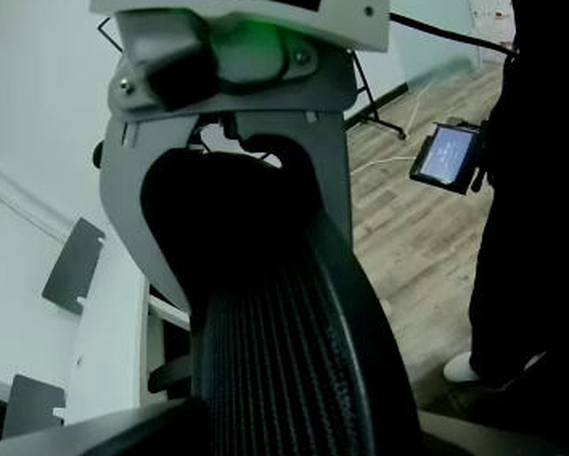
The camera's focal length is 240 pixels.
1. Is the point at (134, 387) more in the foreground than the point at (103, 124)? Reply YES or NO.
YES
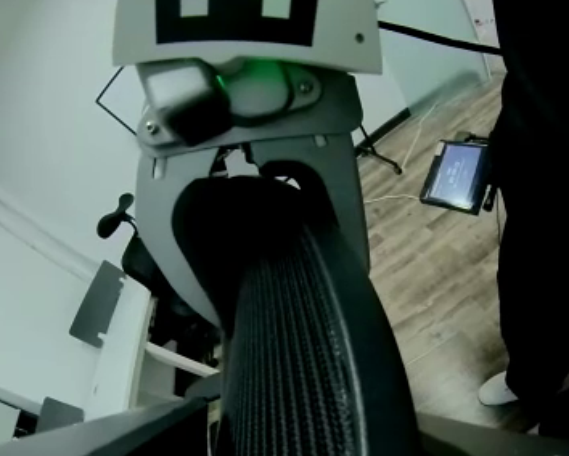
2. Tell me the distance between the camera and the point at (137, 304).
1.29 m
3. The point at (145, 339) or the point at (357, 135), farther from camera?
The point at (357, 135)
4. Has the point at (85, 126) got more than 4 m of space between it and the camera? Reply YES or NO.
NO
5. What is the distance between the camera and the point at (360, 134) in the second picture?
2.13 m
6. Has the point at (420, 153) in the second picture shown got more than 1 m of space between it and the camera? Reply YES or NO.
YES
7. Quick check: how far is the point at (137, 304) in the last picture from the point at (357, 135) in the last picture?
2.19 m
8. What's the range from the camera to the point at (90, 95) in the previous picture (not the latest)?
1.34 m
